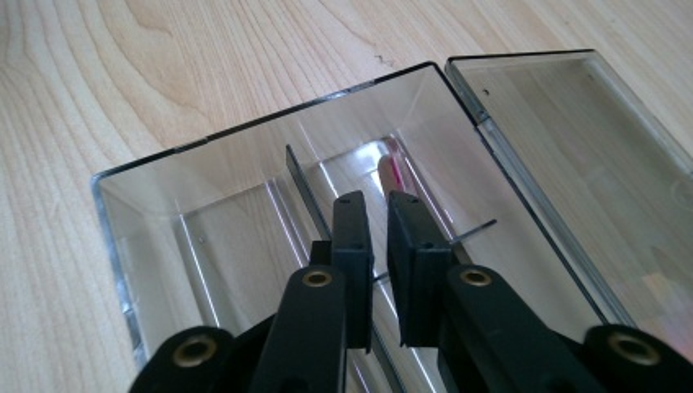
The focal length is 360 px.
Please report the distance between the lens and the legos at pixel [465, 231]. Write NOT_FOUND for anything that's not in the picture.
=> NOT_FOUND
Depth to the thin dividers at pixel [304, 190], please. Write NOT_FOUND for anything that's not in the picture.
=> Approximately 148mm.
